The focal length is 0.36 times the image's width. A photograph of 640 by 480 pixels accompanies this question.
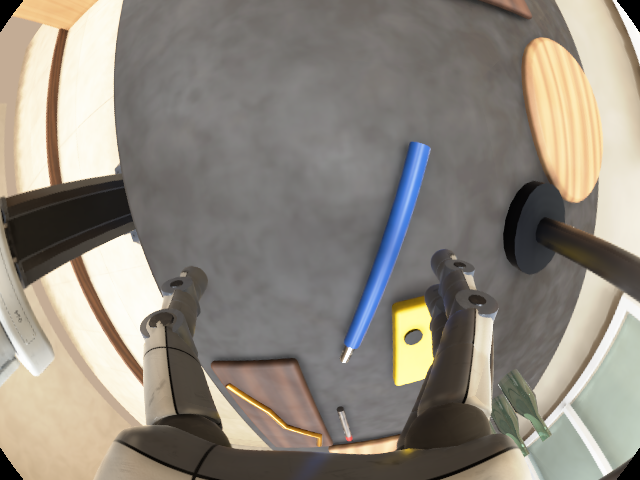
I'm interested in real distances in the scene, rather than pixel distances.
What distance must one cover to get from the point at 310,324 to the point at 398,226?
0.145 metres

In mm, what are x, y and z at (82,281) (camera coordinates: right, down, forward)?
(-2036, 356, 1189)

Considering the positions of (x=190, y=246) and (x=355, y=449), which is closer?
(x=190, y=246)

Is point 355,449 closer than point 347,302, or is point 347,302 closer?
point 347,302

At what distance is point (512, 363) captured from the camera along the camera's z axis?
296 millimetres

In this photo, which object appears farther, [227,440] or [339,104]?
[339,104]

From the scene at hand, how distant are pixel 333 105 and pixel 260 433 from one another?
56.6 cm

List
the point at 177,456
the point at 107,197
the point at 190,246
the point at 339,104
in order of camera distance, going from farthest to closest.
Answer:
1. the point at 107,197
2. the point at 190,246
3. the point at 339,104
4. the point at 177,456

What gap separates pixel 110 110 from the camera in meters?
0.891

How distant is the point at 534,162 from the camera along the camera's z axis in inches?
7.32

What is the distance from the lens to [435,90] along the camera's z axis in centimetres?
17.1

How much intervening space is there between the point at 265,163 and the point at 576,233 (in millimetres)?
329

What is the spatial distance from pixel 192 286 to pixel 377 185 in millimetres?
170

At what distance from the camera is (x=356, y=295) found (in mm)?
237

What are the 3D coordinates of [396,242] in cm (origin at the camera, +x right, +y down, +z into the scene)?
(6.8, 0.2, 19.8)

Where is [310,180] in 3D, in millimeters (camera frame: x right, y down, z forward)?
(-8, -53, 201)

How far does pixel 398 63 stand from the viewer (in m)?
0.164

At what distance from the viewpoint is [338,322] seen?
0.248 metres

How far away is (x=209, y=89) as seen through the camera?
171 millimetres

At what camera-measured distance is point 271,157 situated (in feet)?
0.637

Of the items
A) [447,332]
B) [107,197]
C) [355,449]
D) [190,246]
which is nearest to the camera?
[447,332]

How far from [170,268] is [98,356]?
329.4cm

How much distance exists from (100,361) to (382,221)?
359.9 cm
